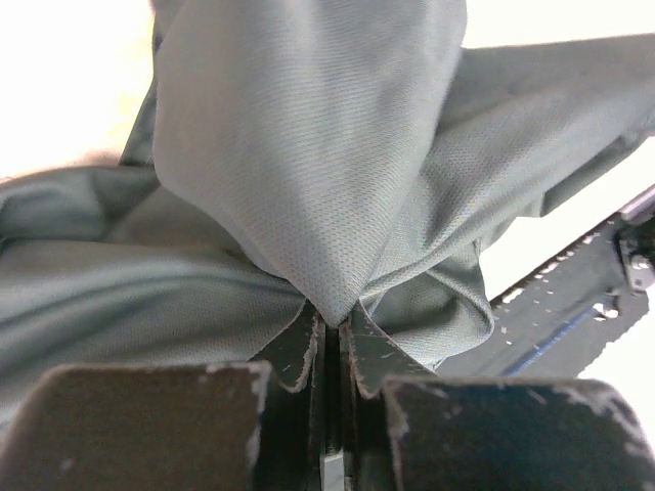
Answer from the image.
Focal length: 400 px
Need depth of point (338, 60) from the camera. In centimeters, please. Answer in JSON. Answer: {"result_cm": 12.2}
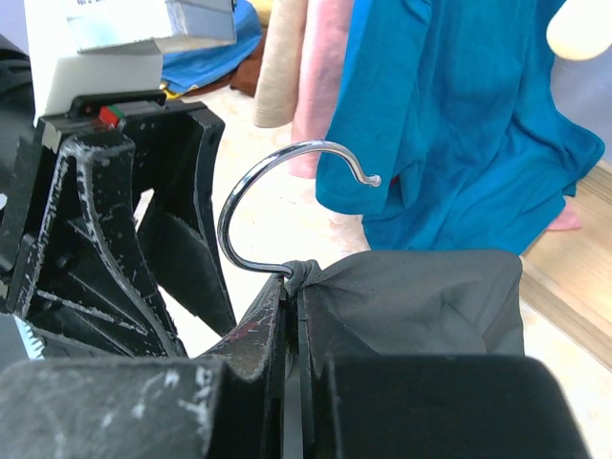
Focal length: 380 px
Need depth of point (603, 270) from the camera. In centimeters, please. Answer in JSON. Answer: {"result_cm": 50.1}
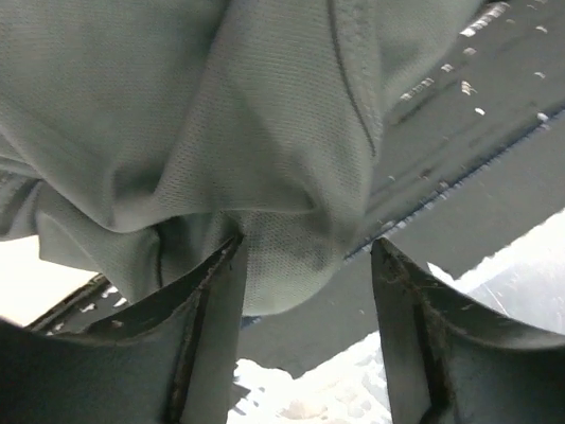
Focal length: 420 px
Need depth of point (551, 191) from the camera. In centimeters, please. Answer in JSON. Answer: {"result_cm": 20.6}
